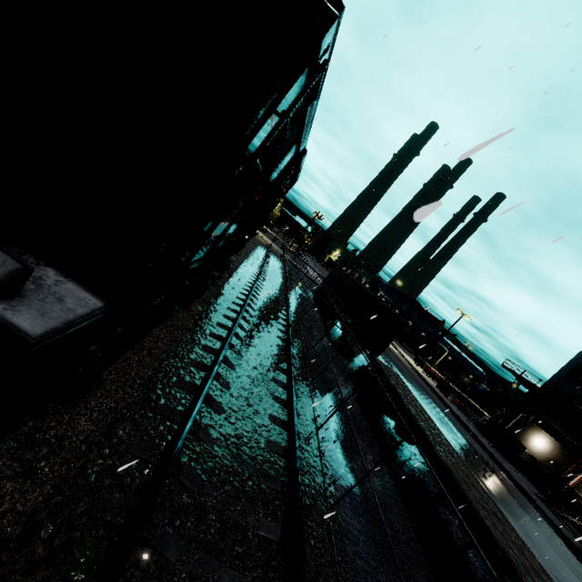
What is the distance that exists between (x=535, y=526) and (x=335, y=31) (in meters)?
23.5

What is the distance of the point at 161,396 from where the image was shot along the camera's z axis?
464 centimetres

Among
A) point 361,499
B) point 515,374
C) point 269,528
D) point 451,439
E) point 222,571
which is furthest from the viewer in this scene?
point 515,374

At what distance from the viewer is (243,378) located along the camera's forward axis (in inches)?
262

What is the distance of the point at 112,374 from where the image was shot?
4320 mm

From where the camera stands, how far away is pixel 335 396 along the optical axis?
10547 millimetres

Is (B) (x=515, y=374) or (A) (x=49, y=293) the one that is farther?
(B) (x=515, y=374)

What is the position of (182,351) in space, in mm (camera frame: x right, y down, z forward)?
(-2249, 1252, 6023)

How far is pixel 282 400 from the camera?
6988 millimetres

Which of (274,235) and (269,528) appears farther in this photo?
(274,235)

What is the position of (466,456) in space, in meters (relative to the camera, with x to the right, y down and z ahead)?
(10.83, 10.16, 17.91)

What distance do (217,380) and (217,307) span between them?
11.8ft

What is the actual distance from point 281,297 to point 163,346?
1077 cm

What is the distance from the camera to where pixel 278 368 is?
8383mm

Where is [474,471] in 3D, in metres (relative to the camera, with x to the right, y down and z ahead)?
(10.07, 9.92, 15.98)

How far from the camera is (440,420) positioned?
21.5 metres

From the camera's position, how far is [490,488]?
50.5 ft

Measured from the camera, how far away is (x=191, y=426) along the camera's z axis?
4.38 m

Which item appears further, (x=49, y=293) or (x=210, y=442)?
(x=210, y=442)

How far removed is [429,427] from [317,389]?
4313 millimetres

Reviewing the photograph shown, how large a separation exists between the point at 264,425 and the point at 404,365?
108 feet

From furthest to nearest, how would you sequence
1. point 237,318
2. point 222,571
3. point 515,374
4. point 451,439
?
point 515,374
point 451,439
point 237,318
point 222,571

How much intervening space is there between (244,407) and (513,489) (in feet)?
77.5
